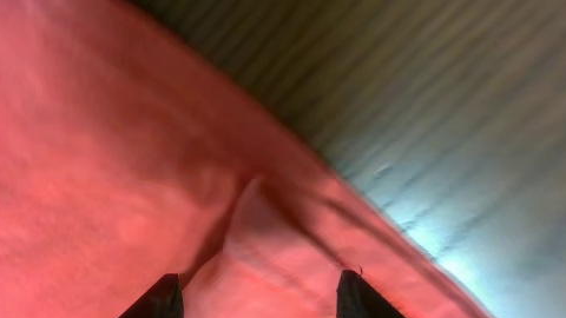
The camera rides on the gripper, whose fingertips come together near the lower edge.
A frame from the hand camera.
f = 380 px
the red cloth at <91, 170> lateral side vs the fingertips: Left
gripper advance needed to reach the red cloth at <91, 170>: 3.8 cm
